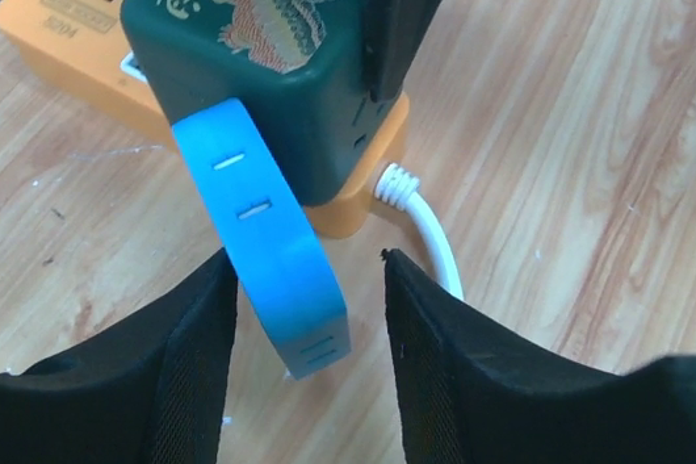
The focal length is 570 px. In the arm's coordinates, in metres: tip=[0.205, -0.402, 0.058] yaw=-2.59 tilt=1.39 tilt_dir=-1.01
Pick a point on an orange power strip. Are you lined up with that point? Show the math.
Orange power strip: pixel (58, 20)
Going straight down, the gripper lands at: (310, 257)
Error right in the picture ~ -0.099 m
Error up in the picture ~ 0.101 m
Picture right, in the arm's axes = (cos(yaw), sin(yaw)) = (cos(-2.59), sin(-2.59)) = (-0.852, -0.524)
Picture up, in the arm's axes = (-sin(yaw), cos(yaw)) = (0.524, -0.852)
Move = error right * picture right + error up * picture up = -0.099 * (-0.852, -0.524) + 0.101 * (0.524, -0.852) = (0.137, -0.034) m
Goal = tip + move = (0.205, -0.402) + (0.137, -0.034) = (0.342, -0.436) m
Distance to move = sqrt(0.137**2 + (-0.034)**2) = 0.141 m
Lined up (within 0.02 m)? 0.141 >= 0.02, so no
